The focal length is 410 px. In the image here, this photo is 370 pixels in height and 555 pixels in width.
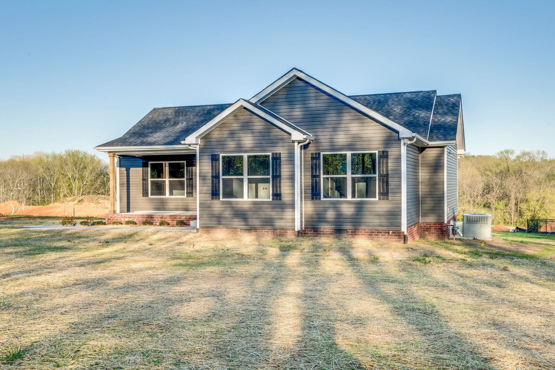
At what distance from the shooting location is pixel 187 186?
16531 mm

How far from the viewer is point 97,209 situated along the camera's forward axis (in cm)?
2769

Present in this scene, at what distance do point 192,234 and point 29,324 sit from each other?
8.60 metres

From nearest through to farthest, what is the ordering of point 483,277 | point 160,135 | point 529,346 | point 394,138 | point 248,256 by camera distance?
point 529,346, point 483,277, point 248,256, point 394,138, point 160,135

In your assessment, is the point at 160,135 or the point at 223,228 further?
the point at 160,135

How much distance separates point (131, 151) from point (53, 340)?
1240 centimetres

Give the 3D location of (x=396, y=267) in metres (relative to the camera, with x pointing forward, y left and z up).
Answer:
(8.65, -2.50, -1.73)

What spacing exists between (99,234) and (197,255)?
5375 millimetres

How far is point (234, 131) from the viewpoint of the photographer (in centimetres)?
1292

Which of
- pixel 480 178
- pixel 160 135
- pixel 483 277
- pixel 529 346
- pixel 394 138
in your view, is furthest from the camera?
pixel 480 178

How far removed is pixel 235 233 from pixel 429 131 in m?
7.27

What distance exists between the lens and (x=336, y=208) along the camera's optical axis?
1263 cm

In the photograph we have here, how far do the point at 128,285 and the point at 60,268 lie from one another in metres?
2.53

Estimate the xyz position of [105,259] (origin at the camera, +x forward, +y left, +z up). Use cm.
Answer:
(957, 400, -173)

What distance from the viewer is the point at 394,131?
39.9 ft

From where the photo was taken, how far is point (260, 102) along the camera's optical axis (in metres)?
13.9

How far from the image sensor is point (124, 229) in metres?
14.8

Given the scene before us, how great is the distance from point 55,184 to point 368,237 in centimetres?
3463

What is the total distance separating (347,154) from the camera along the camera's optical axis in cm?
1256

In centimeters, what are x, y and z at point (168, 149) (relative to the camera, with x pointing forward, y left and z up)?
(1495, 396, 131)

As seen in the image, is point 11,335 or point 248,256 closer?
point 11,335

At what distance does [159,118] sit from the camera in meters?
18.3
